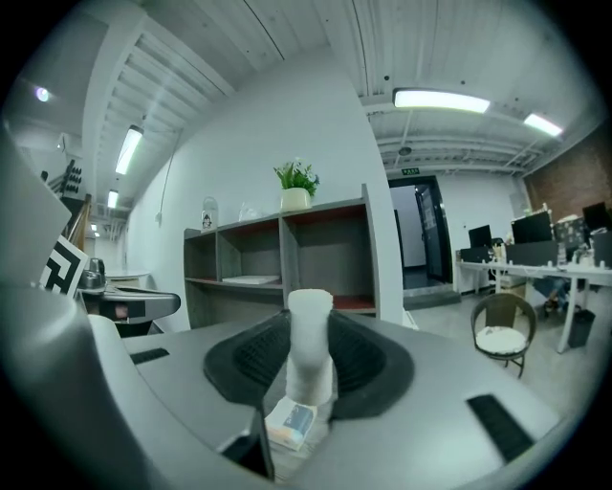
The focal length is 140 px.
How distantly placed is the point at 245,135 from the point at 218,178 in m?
0.303

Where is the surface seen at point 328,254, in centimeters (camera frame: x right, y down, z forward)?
(6.9, 3.6, 48.5)

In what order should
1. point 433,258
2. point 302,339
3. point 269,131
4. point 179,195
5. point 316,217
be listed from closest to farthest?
point 302,339, point 316,217, point 269,131, point 179,195, point 433,258

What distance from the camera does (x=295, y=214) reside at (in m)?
0.403

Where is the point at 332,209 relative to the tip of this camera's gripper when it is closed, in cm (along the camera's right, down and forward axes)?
(7.1, -14.4, 26.7)

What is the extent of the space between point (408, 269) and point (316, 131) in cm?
352.8

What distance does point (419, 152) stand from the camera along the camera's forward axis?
1952 millimetres

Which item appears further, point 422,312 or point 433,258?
point 433,258

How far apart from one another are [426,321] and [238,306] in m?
2.368

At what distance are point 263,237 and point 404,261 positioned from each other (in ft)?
11.363

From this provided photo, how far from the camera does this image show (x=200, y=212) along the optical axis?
77.9 centimetres

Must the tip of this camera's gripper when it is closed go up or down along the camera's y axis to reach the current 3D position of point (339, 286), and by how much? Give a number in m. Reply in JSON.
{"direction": "down", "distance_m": 0.092}

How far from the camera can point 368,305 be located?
1.100 feet

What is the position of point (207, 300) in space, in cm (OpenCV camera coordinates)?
(-56.2, 32.4, 68.3)

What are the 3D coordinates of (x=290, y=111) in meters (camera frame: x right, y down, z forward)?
(-0.094, -0.696, 0.601)

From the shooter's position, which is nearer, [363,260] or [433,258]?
[363,260]

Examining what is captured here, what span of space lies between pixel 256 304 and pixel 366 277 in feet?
1.488

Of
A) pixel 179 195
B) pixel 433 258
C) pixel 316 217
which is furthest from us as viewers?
pixel 433 258

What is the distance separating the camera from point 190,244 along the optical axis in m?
0.643

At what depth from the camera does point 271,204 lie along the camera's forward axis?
0.589 m

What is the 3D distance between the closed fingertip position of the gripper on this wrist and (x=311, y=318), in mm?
11

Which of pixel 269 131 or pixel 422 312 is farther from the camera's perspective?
pixel 422 312

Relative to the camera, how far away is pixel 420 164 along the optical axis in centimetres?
218.6

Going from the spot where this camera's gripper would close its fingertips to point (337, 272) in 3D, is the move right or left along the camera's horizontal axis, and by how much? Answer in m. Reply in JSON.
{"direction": "right", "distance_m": 0.104}

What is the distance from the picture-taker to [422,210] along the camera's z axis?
9.113 feet

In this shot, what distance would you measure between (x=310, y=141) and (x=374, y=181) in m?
0.330

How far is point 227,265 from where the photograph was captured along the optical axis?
0.543m
